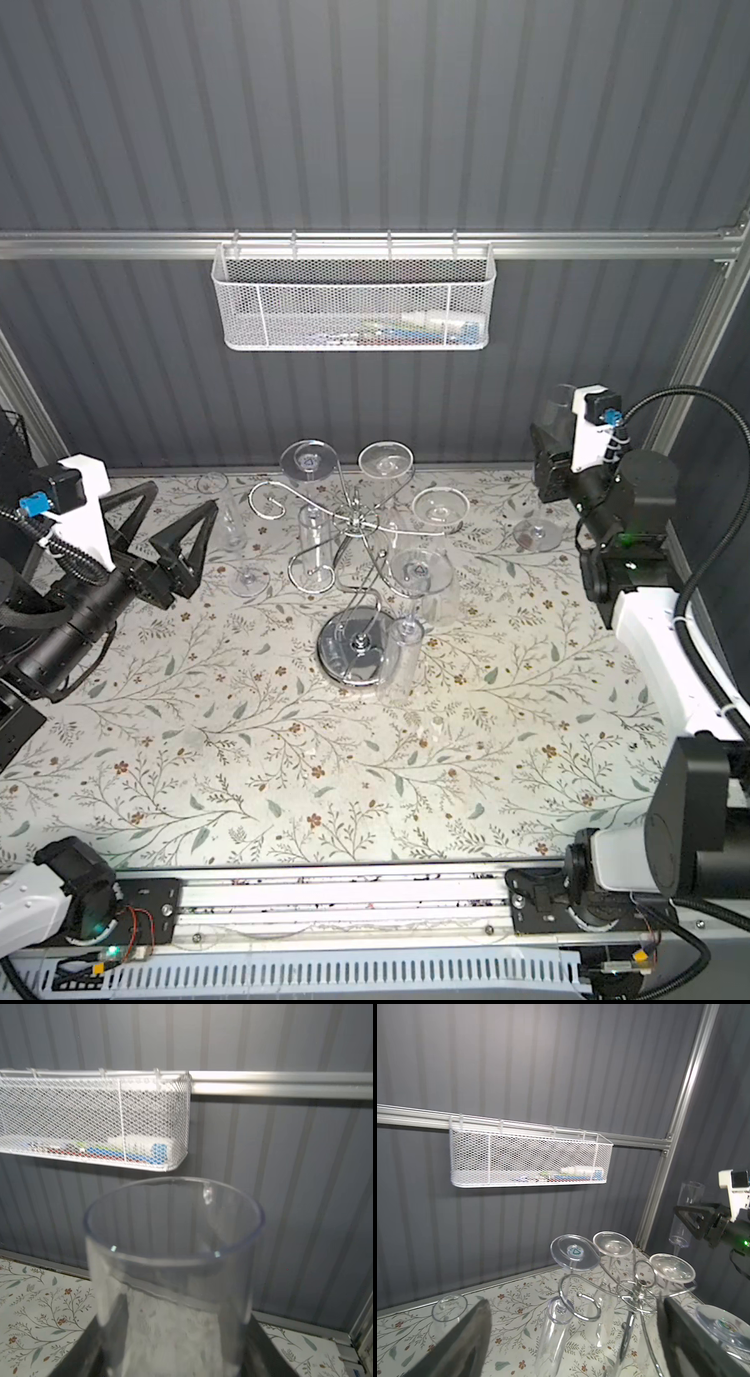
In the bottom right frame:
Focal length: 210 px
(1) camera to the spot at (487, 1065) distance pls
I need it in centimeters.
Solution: approx. 48.2 cm
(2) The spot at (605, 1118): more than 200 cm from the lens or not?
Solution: no
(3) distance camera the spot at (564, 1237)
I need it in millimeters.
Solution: approx. 316 mm
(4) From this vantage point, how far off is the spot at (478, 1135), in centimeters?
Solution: approx. 41.2 cm
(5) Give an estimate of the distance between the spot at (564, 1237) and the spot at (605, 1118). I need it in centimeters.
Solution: approx. 47.6 cm
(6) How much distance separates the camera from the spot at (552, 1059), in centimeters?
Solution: approx. 53.4 cm
